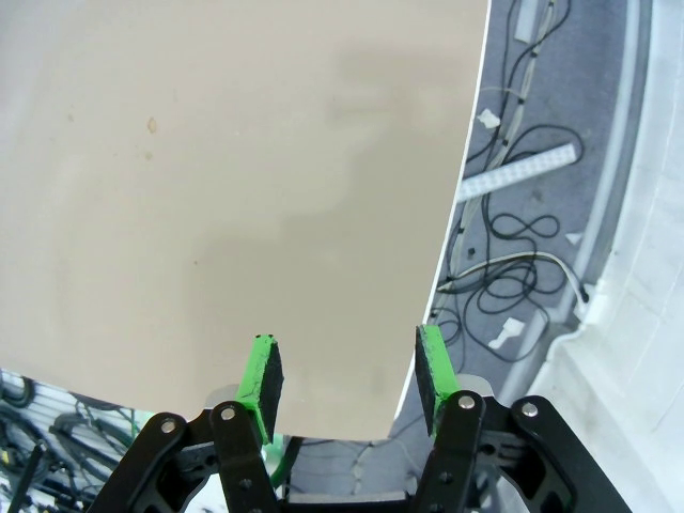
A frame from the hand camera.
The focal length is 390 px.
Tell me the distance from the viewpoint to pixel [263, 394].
12.1 cm
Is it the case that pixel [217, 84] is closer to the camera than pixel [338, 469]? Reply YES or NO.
YES
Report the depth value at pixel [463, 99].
24.9 cm
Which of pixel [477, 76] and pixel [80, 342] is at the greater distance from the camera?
pixel [80, 342]
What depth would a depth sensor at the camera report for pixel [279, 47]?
22.8 cm
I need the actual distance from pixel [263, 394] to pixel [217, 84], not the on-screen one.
21.0 cm
